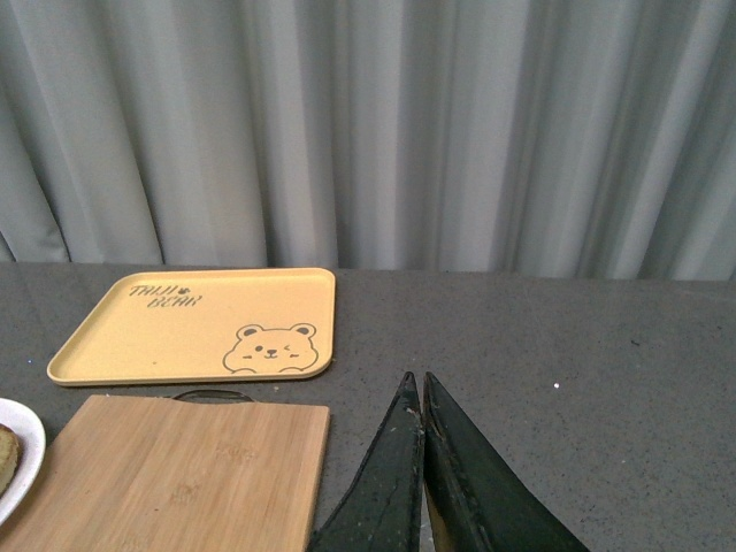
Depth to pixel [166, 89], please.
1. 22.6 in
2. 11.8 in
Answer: 1.
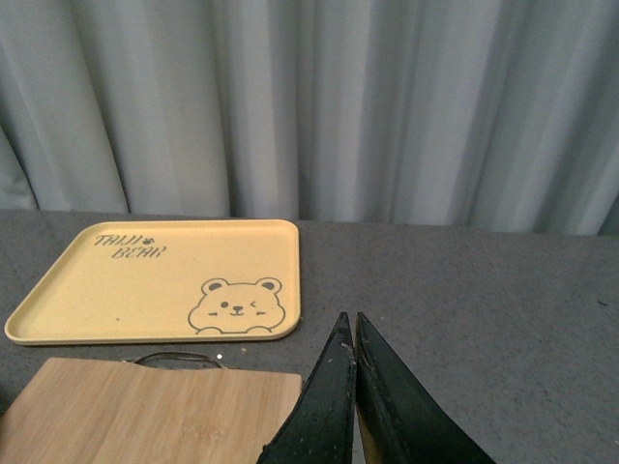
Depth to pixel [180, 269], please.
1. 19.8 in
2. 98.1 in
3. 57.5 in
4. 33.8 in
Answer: 1.
